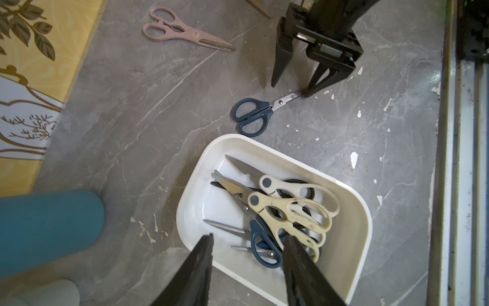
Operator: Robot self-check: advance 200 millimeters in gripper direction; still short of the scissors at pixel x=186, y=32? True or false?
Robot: true
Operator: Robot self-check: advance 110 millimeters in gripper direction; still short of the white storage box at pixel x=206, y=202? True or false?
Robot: true
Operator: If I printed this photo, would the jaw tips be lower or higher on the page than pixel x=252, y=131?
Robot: The jaw tips are lower in the photo.
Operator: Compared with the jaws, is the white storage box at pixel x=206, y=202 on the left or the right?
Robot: That's left.
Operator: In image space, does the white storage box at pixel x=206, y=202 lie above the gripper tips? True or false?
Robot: True.
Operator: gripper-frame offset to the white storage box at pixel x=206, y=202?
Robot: Go 68 millimeters left, 123 millimeters down and 161 millimeters forward.
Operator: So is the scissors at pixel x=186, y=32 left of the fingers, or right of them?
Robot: Left, judging by the image.
